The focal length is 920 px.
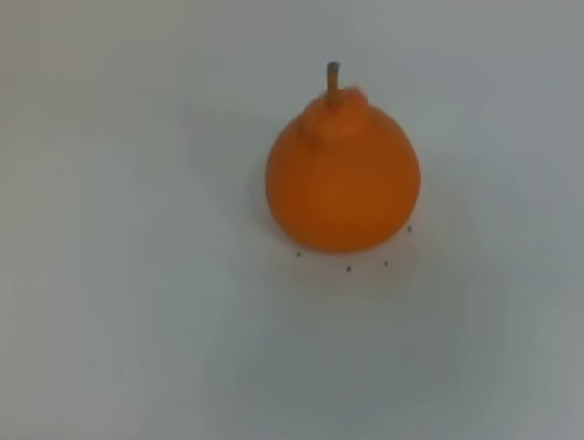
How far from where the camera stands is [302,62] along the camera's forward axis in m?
0.570

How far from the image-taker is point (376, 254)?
46.7cm

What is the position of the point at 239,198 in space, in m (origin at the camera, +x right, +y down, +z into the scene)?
(-0.028, -0.011, 0.494)

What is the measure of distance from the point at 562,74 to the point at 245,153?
0.201 meters

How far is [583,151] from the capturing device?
51.3 cm

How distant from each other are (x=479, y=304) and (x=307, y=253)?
91mm

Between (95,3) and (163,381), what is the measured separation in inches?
11.51

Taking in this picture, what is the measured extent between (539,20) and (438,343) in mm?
264

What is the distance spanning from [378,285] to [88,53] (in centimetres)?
24.6

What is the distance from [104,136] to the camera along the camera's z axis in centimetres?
52.8

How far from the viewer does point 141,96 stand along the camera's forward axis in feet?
1.809

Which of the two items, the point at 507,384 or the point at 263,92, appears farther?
the point at 263,92

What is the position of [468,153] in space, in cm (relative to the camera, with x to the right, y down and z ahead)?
(9.9, -3.7, 51.5)

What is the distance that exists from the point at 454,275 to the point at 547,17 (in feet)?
0.744

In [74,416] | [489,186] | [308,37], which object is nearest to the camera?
[74,416]

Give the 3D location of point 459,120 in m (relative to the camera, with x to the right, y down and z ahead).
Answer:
(0.097, -0.058, 0.533)

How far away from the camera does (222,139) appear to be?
525 millimetres

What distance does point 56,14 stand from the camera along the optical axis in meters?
0.603

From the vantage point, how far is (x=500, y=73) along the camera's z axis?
1.838ft

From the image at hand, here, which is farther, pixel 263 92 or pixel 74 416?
pixel 263 92

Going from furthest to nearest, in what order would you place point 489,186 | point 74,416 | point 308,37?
point 308,37
point 489,186
point 74,416

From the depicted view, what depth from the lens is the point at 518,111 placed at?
21.15 inches
